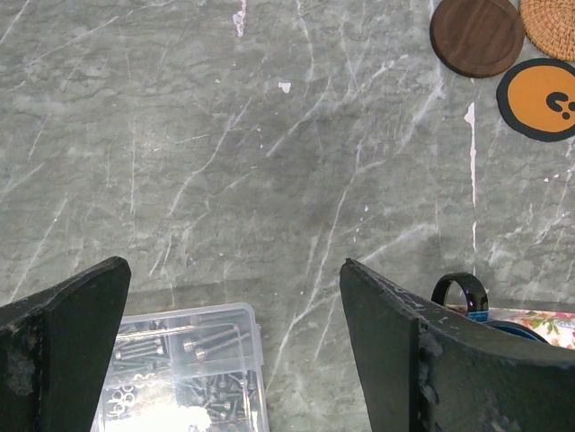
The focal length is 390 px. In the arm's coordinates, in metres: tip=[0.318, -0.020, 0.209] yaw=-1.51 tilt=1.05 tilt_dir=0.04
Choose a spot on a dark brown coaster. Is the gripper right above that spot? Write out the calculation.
Dark brown coaster: at (477, 26)
Going straight down, the gripper lands at: (232, 274)
Offset right in the image: about 0.231 m
Offset up in the image: about 0.238 m
Image right, in the arm's axes = (cos(yaw), sin(yaw)) = (cos(-1.51), sin(-1.51)) = (0.061, -0.998)
Image up, in the arm's axes = (-sin(yaw), cos(yaw)) = (0.998, 0.061)
Move = offset right * image right + offset up * image up = 0.231 * (0.061, -0.998) + 0.238 * (0.998, 0.061) = (0.252, -0.216) m
New position = tip + move = (0.318, -0.020) + (0.252, -0.216) = (0.570, -0.236) m
Length of the move = sqrt(0.252^2 + (-0.216)^2) = 0.332 m
Lined up (within 0.02 m)? 0.332 >= 0.02, so no
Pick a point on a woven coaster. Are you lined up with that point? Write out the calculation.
Woven coaster: at (572, 27)
Going straight down, the gripper lands at: (232, 274)
Offset right in the image: about 0.324 m
Offset up in the image: about 0.241 m
Image right, in the arm's axes = (cos(yaw), sin(yaw)) = (cos(-1.51), sin(-1.51)) = (0.061, -0.998)
Image up, in the arm's axes = (-sin(yaw), cos(yaw)) = (0.998, 0.061)
Move = offset right * image right + offset up * image up = 0.324 * (0.061, -0.998) + 0.241 * (0.998, 0.061) = (0.260, -0.309) m
New position = tip + move = (0.318, -0.020) + (0.260, -0.309) = (0.578, -0.329) m
Length of the move = sqrt(0.260^2 + (-0.309)^2) = 0.404 m
Lined up (within 0.02 m)? 0.404 >= 0.02, so no
